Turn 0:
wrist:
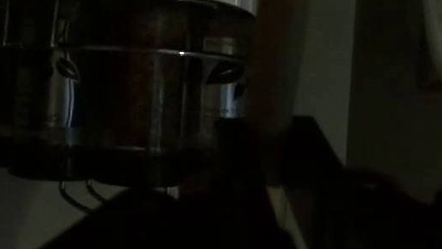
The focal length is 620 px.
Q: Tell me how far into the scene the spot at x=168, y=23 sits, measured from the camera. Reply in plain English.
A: About 27.5 cm.
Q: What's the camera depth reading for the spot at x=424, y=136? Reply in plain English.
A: I'd estimate 210.8 cm.
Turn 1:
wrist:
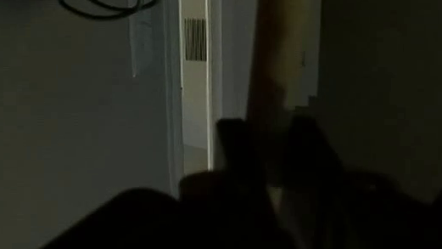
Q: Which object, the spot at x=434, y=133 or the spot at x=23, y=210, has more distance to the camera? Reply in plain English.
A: The farther one is the spot at x=434, y=133.
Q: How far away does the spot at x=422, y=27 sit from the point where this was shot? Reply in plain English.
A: Close to 223.7 cm.
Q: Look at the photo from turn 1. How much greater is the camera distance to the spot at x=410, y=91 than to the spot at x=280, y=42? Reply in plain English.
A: by 220.0 cm
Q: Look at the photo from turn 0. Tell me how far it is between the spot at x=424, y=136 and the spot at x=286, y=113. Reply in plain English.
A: I get 205.8 cm.
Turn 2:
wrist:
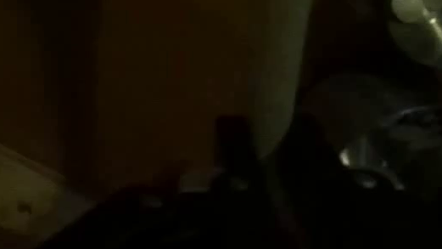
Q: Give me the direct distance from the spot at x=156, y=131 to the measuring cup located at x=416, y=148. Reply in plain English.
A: 12.1 cm
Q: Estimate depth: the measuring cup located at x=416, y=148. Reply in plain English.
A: 30.0 cm from the camera.
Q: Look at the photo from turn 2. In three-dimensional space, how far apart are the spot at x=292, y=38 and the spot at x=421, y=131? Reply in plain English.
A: Somewhere around 17.1 cm.
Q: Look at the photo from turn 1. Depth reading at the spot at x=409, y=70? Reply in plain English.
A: Somewhere near 231.1 cm.
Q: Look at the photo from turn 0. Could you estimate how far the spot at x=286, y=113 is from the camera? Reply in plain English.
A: About 15.1 cm from the camera.
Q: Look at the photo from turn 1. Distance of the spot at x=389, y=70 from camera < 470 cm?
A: yes
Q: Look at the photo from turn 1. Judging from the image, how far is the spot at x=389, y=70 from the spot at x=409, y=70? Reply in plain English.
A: About 6.6 cm apart.
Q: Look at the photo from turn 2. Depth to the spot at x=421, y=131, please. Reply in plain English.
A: Maybe 29.5 cm.
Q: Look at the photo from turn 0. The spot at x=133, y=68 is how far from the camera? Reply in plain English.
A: Around 27.1 cm.
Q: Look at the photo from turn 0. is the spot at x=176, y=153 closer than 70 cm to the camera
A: yes
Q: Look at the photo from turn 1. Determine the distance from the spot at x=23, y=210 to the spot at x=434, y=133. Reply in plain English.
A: Looks like 215.4 cm.
